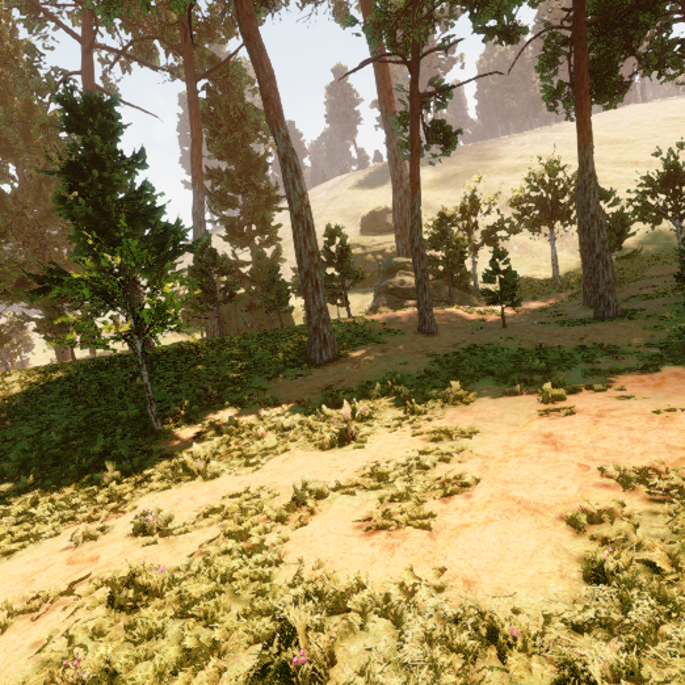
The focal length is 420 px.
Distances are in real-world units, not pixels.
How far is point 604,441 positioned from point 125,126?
2061 centimetres

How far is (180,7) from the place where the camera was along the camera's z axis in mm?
14053

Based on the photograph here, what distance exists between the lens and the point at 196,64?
40095mm

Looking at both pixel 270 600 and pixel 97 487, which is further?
pixel 97 487

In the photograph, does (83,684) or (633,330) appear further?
(633,330)

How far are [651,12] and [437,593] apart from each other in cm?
2698

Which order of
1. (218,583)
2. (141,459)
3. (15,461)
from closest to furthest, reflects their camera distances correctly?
(218,583)
(141,459)
(15,461)

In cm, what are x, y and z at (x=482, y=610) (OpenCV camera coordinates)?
(108, 209, 322)

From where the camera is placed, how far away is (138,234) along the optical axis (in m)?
24.6

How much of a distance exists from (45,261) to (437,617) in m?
48.2

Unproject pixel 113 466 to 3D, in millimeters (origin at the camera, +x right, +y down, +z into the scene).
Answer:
(-5322, 2889, 9565)

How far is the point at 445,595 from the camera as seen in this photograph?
3648mm

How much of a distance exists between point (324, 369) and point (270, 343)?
4.21 m

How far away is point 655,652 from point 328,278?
84.5 ft

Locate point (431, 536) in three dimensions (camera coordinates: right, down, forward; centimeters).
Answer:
(100, 219, 471)

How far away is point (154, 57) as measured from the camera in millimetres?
41172

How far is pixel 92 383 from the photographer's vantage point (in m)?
17.1

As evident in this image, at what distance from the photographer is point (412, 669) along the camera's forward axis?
296 cm

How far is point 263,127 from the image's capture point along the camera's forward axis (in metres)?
37.0

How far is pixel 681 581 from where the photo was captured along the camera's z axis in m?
3.30

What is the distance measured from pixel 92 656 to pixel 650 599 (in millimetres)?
4715

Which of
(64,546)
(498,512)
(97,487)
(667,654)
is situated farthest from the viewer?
(97,487)

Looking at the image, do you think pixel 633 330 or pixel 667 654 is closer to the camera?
pixel 667 654
